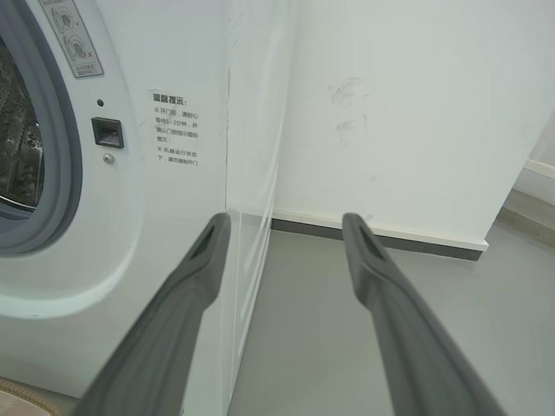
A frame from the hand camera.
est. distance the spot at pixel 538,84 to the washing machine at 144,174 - 906 mm
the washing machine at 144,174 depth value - 218 mm
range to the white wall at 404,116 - 742 mm
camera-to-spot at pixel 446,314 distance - 728 mm
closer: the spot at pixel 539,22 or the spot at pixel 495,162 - the spot at pixel 539,22
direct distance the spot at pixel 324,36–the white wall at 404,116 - 288 mm
